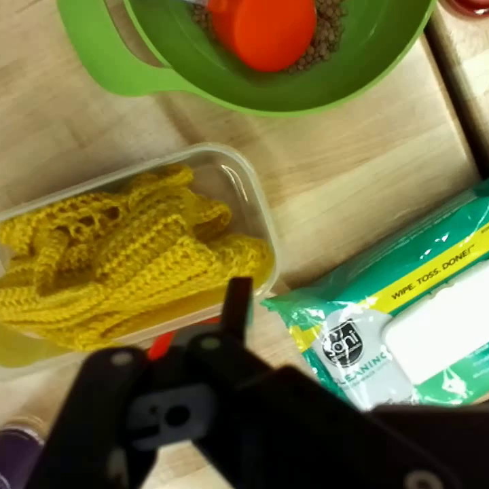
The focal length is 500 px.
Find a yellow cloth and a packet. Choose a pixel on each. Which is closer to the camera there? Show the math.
Yellow cloth: pixel (123, 252), depth ≈ 29.9 cm
Packet: pixel (437, 276), depth ≈ 35.9 cm
Comparison: 29.9 < 35.9
Closer to the camera: yellow cloth
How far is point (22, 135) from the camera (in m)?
0.381
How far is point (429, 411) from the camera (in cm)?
9.6
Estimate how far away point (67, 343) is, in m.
0.332
